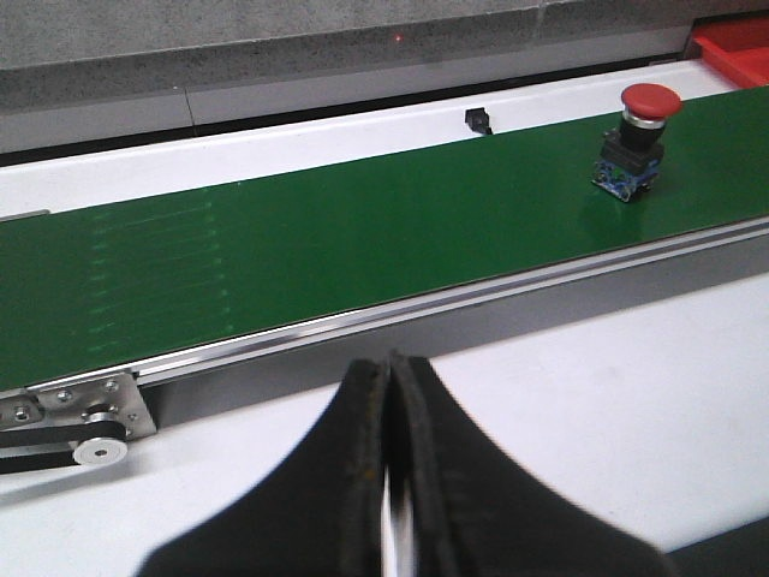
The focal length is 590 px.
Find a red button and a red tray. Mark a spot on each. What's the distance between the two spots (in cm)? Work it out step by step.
Red button: pixel (650, 101), depth: about 38.4 cm
Red tray: pixel (735, 45), depth: about 73.5 cm
Offset across the image: about 31.0 cm
Depth offset = 73.5 - 38.4 = 35.1 cm
Total distance = sqrt(offset across the image^2 + depth offset^2) = sqrt(31.0^2 + 35.1^2) = 46.8 cm
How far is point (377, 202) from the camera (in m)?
0.43
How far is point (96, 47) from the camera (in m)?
0.54
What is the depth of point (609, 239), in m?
0.40
